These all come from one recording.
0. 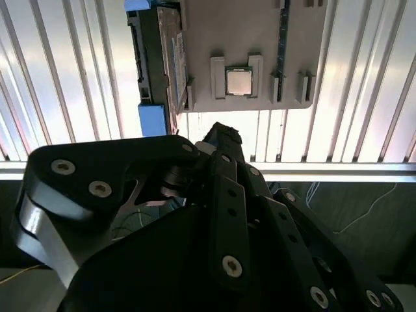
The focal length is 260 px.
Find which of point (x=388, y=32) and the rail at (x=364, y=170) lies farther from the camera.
That would be the rail at (x=364, y=170).

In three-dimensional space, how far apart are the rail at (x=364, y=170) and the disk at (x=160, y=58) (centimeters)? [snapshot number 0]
I'd say 37.5 centimeters.

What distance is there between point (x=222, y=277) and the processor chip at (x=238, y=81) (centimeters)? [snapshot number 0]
29.7 centimeters

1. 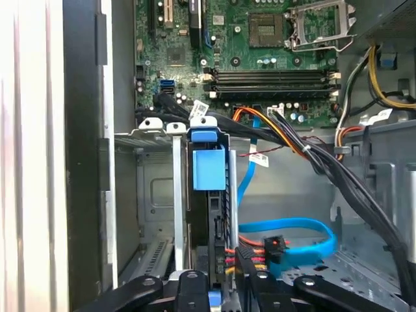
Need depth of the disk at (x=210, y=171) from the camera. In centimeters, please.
Approximately 16.7 centimeters.

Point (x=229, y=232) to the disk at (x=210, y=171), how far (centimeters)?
roughly 4.7 centimeters

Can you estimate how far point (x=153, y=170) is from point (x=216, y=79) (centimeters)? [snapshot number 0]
25.2 centimeters

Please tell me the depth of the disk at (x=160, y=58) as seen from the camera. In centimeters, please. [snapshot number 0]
Depth: 18.8 centimeters.

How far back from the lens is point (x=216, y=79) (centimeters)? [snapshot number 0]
Point (x=216, y=79) sits about 33.1 centimeters away.

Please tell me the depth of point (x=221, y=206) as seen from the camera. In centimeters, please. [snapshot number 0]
Point (x=221, y=206) sits about 8.6 centimeters away.

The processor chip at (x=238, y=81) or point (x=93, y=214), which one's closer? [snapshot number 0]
Point (x=93, y=214) is closer.

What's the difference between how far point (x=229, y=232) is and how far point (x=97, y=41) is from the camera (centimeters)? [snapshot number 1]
By about 2.7 centimeters.

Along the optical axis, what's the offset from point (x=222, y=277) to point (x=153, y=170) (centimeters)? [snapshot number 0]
Point (x=153, y=170) sits 4.1 centimeters further back.

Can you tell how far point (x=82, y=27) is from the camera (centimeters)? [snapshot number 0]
Approximately 31.9 centimeters.

